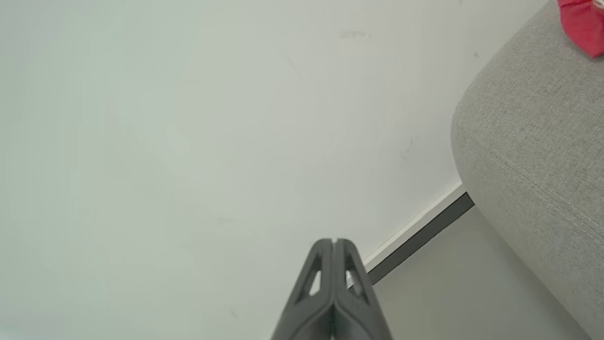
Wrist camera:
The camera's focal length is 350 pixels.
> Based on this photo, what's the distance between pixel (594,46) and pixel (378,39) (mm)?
about 392 millimeters
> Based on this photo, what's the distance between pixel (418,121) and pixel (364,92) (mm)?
about 119 millimeters
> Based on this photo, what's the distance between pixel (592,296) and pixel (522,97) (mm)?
about 178 millimeters
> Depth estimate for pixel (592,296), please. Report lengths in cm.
about 19.8 centimeters
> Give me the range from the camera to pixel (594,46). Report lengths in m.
about 0.240 meters
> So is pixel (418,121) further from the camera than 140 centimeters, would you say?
no
